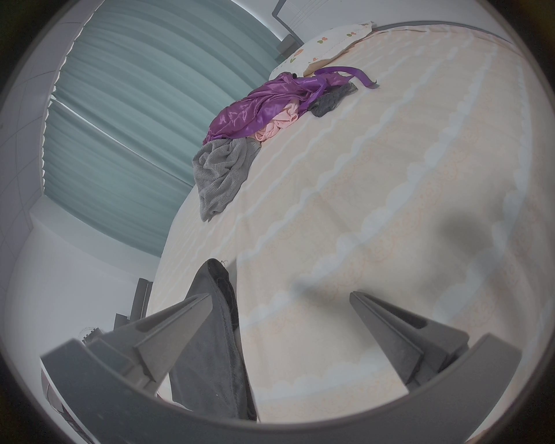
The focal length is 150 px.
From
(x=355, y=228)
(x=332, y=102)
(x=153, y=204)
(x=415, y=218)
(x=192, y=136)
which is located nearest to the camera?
(x=415, y=218)

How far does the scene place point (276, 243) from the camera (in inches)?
6.65

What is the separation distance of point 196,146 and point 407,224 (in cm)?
167.8

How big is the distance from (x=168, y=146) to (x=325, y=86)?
1607 mm

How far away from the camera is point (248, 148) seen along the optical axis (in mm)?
351

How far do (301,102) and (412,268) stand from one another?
35.6 cm

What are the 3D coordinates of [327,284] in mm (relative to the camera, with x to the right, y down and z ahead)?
(39, 48, 109)

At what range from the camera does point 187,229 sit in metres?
0.59

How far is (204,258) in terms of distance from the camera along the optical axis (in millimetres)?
303

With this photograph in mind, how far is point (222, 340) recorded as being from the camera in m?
0.15

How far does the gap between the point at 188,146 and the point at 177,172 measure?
1.057 ft

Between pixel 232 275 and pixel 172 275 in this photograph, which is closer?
pixel 232 275

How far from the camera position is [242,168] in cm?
33.5

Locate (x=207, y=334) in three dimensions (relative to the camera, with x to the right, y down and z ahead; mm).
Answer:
(-94, 151, 161)

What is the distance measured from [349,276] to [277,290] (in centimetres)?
7.0

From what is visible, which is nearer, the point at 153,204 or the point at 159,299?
the point at 159,299

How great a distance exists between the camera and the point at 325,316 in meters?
0.10

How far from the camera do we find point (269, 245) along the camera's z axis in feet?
0.57

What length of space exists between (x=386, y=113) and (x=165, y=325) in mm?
265

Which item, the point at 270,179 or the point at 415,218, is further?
the point at 270,179

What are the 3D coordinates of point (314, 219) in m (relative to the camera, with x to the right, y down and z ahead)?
(0.037, -0.003, 0.147)

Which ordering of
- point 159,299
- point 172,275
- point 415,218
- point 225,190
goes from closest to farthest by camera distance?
point 415,218 < point 225,190 < point 172,275 < point 159,299

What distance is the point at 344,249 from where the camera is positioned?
0.366ft
